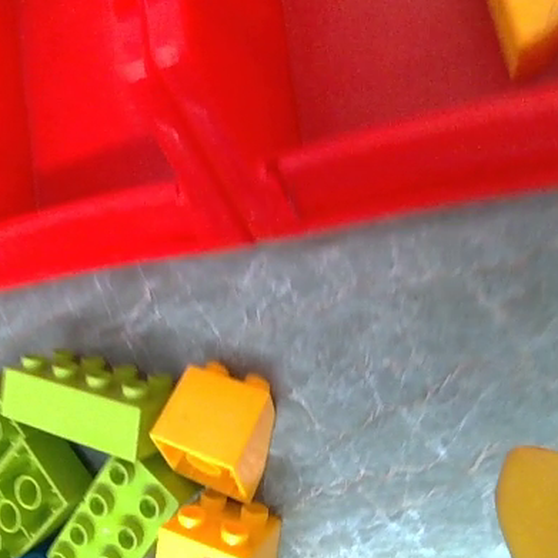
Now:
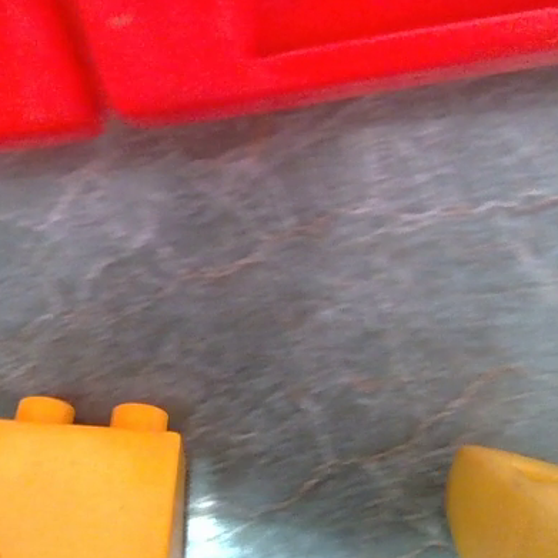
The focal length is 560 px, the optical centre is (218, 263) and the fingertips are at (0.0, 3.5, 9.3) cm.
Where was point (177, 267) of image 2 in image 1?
[301, 302]
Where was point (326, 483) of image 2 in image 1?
[378, 419]
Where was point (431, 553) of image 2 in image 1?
[440, 466]
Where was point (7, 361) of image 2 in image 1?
[225, 347]
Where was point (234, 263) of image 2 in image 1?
[327, 300]
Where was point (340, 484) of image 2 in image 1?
[386, 420]
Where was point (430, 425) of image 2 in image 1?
[435, 390]
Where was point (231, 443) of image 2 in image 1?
[329, 394]
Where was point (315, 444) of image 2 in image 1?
[371, 397]
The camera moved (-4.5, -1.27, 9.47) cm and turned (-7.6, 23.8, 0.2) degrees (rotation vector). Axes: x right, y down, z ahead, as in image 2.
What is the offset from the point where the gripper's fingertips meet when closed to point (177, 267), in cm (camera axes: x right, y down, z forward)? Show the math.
In image 1: (301, 302)
Lens distortion: small
With the camera's turn undone = (301, 302) rotated by (7.6, -23.8, -0.2) degrees = (64, 227)
Shift in x = 64 - 177 = -113 px
Pixels from centre = 64 - 218 = -154 px
Depth = (focal length · move right - pixels from centre · move ahead) / shift = (560 · (-4.5) - (-154) · 9.47) / (-113) = (-2520 - (-1458.38)) / (-113) = -1061.62 / (-113) = 9.4 cm
Right of the camera = (x - centre x) · depth / focal length = (177 - 218) · 9.4 / 560 = -0.7 cm
Down from the camera = (y - centre y) · depth / focal length = (267 - 263) · 9.4 / 560 = 0.1 cm
From the fingertips = (right, down, depth) - fingertips = (-0.7, 0.1, 9.4) - (0.0, 3.5, 9.3) = (-0.7, -3.4, 0.1) cm
Would closing now pinch that exact spot? no
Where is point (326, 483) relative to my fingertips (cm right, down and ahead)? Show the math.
In image 1: (378, 419)
Lens distortion: small
With the camera's turn undone = (378, 419) rotated by (7.6, -23.8, -0.2) degrees = (140, 337)
Shift in x = 140 - 326 = -186 px
Pixels from centre = 140 - 218 = -78 px
Depth = (focal length · move right - pixels from centre · move ahead) / shift = (560 · (-4.5) - (-78) · 9.47) / (-186) = (-2520 - (-738.66)) / (-186) = -1781.34 / (-186) = 9.6 cm
Right of the camera = (x - centre x) · depth / focal length = (326 - 218) · 9.6 / 560 = 1.9 cm
Down from the camera = (y - centre y) · depth / focal length = (483 - 263) · 9.6 / 560 = 3.8 cm
From the fingertips = (right, down, depth) - fingertips = (1.9, 3.8, 9.6) - (0.0, 3.5, 9.3) = (1.9, 0.3, 0.3) cm
Would closing now pinch that exact spot? yes
